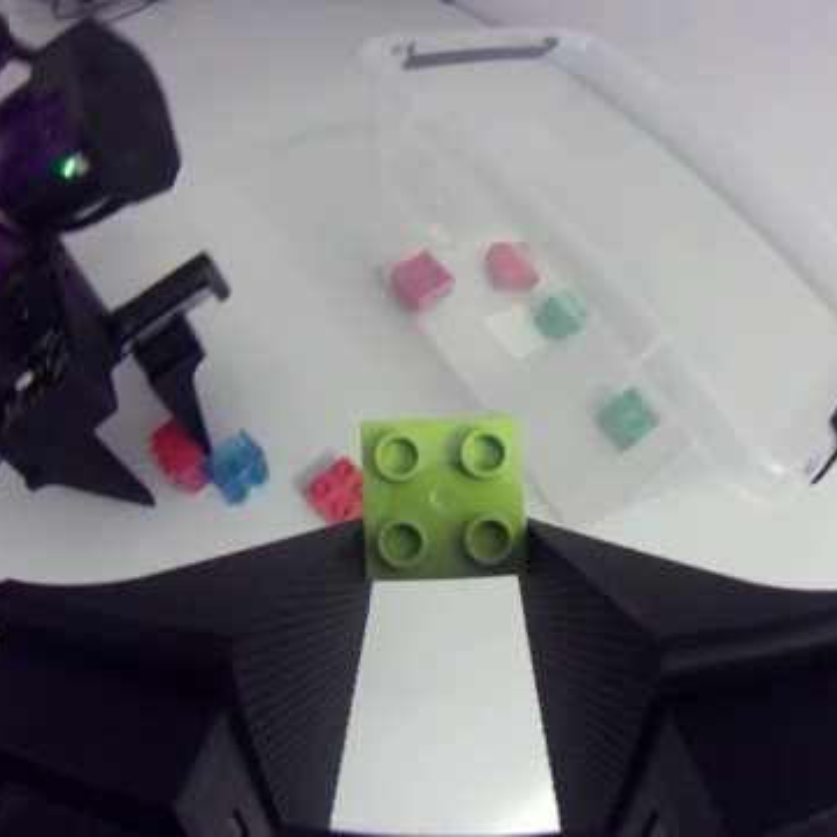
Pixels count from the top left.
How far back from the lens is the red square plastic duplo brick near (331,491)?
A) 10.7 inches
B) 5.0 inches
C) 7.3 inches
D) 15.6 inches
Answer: A
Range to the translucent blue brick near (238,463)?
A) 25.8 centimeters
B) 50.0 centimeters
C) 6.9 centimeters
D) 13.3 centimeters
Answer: A
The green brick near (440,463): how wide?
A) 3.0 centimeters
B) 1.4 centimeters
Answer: A
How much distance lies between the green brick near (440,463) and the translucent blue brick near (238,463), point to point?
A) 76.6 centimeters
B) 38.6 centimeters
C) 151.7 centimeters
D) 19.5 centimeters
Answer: D
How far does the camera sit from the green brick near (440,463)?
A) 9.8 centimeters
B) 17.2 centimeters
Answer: A
